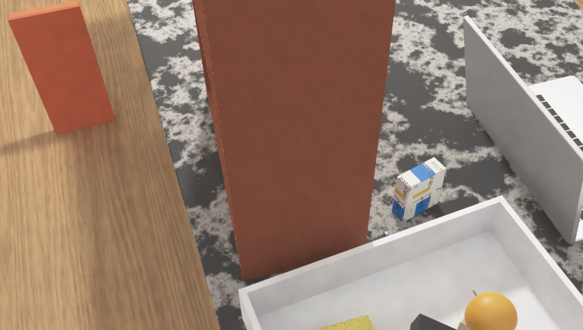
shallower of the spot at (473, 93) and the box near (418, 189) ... The box near (418, 189)
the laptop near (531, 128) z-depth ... 35.8 inches
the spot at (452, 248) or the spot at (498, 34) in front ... The spot at (452, 248)
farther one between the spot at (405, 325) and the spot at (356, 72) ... The spot at (405, 325)
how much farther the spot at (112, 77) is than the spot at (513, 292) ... 54.1 inches
